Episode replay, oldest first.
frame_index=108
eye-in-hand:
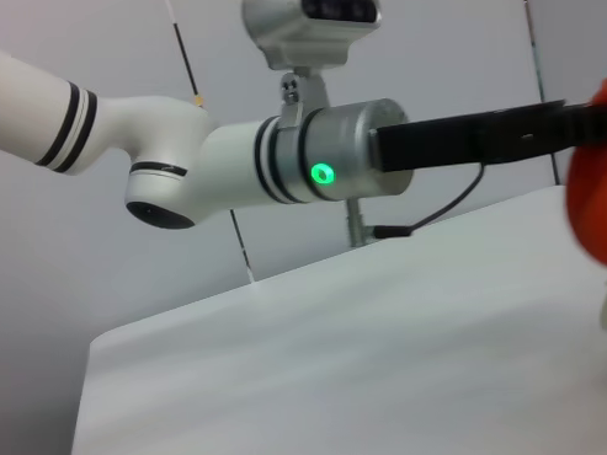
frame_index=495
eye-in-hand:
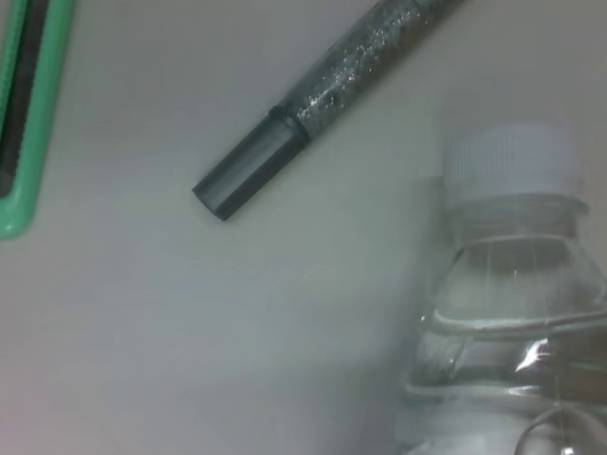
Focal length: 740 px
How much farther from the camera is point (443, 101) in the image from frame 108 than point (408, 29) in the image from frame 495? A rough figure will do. 69 centimeters
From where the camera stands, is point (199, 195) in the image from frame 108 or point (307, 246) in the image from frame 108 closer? point (199, 195) in the image from frame 108
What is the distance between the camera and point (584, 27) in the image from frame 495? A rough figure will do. 21 centimeters
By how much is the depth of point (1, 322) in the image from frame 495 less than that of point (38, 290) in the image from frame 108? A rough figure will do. 65 centimeters
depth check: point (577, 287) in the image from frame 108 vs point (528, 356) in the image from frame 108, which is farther point (577, 287) in the image from frame 108
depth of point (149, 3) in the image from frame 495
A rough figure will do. 22 centimeters
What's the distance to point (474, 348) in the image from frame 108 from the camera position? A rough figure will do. 56 centimeters
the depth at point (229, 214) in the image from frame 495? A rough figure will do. 20 centimeters
